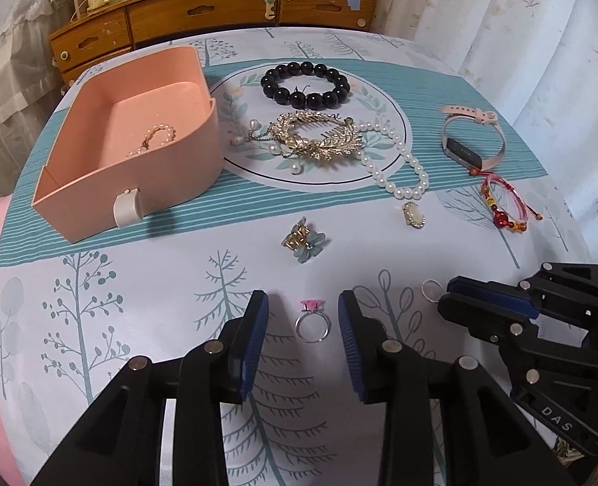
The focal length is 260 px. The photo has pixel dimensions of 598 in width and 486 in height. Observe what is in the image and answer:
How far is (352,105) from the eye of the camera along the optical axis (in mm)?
225

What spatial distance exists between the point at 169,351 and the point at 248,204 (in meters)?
0.101

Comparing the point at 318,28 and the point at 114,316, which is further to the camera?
the point at 318,28

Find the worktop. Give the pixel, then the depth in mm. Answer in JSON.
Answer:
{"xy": [100, 299], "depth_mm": 122}

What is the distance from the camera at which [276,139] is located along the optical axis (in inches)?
7.39

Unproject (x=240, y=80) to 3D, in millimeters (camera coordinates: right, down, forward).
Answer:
(-63, -170, 231)

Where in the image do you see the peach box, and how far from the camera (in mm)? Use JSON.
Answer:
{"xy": [172, 172], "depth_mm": 134}

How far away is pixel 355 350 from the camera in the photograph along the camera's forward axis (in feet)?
0.265

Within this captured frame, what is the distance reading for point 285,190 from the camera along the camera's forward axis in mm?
169

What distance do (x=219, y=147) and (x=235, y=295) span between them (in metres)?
0.095

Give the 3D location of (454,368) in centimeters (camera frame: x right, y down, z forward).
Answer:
(4.7, 3.9, 6.3)

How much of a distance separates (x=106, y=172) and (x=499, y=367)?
10.64 inches

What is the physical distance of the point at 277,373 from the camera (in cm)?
11.9

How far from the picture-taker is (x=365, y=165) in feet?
0.608

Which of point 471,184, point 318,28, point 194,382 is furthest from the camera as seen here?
point 318,28

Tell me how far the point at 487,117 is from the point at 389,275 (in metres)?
0.165

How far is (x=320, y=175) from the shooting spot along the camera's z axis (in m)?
0.178

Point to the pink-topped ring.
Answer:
(312, 322)

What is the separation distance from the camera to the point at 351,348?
0.088 m
